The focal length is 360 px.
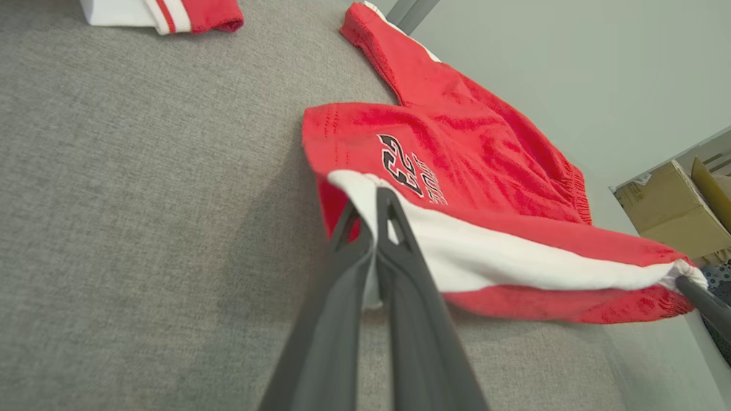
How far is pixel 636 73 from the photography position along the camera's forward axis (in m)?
0.81

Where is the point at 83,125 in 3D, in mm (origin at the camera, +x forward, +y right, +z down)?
(125, -103, -29)

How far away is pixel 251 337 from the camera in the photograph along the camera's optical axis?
0.13 m

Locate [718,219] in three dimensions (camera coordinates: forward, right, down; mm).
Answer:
(1091, 1139, 44)

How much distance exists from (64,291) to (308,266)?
0.278ft

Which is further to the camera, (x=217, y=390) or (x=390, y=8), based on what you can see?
(x=390, y=8)

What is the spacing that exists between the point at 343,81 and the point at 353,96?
0.01 m

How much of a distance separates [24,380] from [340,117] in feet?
0.55

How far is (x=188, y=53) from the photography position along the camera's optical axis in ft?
0.56

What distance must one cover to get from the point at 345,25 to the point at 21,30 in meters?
0.21

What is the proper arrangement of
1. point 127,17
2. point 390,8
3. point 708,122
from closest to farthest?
point 127,17
point 390,8
point 708,122

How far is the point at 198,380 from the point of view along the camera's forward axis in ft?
0.36

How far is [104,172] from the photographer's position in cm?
12.2

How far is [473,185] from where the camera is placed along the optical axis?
0.25m

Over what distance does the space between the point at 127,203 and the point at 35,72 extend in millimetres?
61

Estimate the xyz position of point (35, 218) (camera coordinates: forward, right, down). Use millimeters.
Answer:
(104, -102, 4)

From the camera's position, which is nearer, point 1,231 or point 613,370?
point 1,231

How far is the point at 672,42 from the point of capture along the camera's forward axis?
753 millimetres

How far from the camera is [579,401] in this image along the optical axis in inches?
8.89

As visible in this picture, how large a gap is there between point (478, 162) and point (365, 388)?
187 millimetres

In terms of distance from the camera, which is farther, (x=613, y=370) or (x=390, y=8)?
(x=390, y=8)

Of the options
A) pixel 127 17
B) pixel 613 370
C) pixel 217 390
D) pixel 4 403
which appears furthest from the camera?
pixel 613 370

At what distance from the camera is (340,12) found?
0.31 meters
